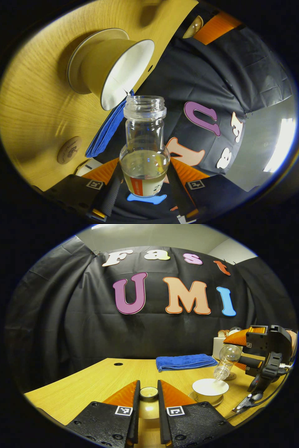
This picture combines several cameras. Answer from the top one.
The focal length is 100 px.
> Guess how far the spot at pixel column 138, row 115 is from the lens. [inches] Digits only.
3.4
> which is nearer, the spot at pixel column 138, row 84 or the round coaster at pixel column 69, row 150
round coaster at pixel column 69, row 150
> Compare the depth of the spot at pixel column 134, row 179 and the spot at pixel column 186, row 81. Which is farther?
spot at pixel column 186, row 81
